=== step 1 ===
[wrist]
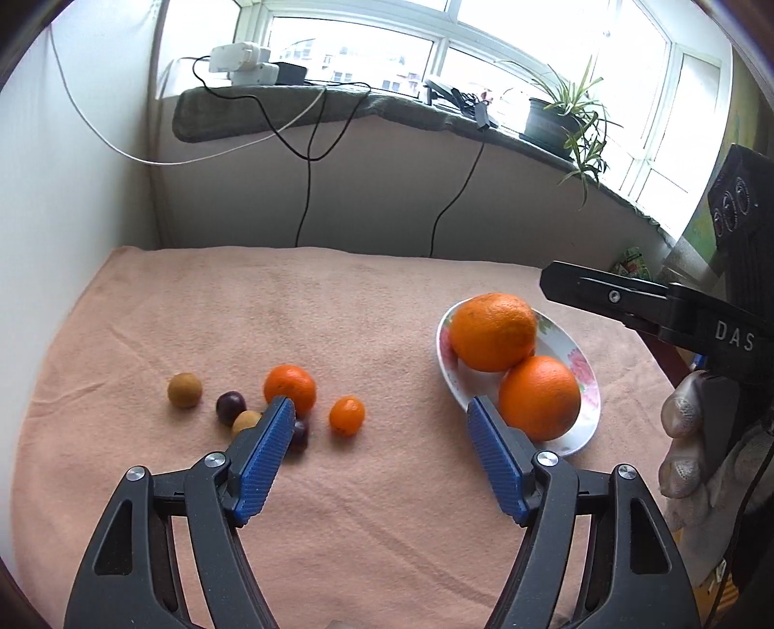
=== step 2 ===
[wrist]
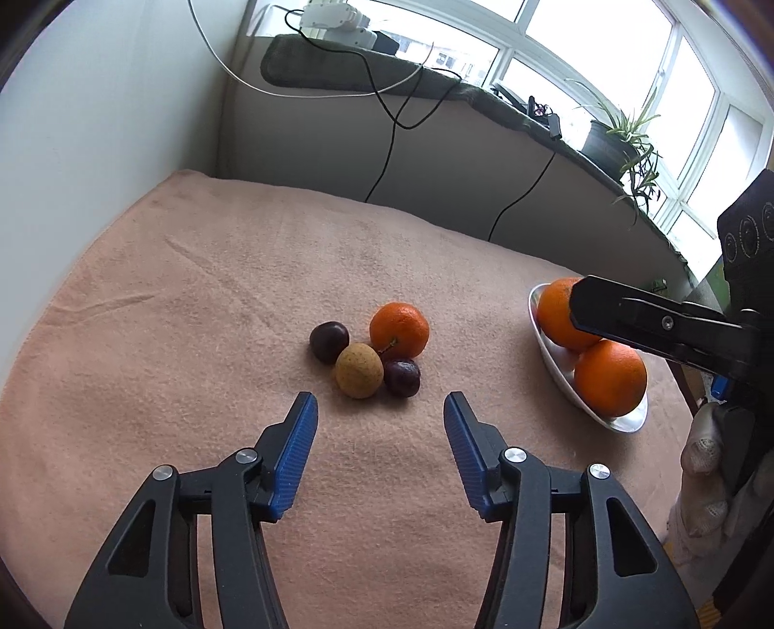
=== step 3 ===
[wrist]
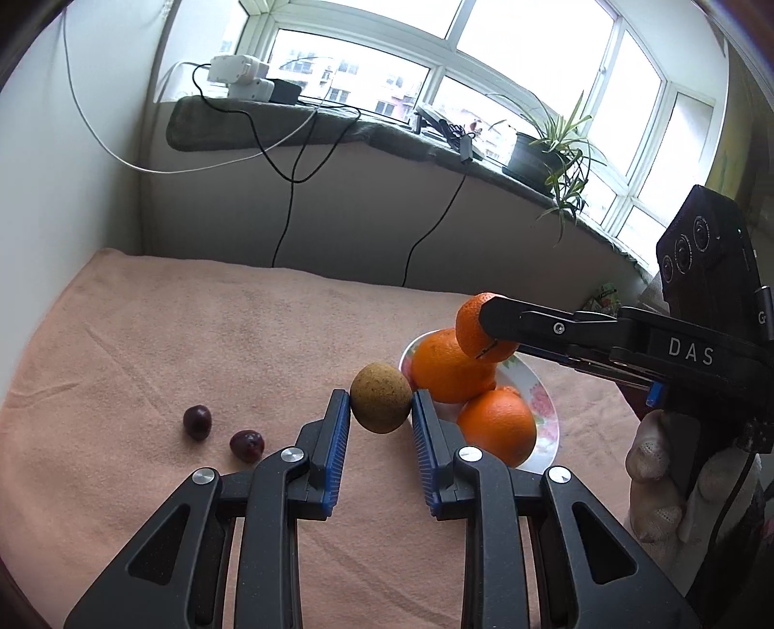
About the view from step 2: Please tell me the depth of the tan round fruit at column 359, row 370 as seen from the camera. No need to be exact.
15 centimetres
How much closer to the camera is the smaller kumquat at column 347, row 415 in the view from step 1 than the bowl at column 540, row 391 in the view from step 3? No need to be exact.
10 centimetres
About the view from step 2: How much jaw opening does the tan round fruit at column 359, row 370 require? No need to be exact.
3 centimetres
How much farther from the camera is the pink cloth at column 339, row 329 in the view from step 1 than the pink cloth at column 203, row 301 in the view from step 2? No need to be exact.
9 centimetres
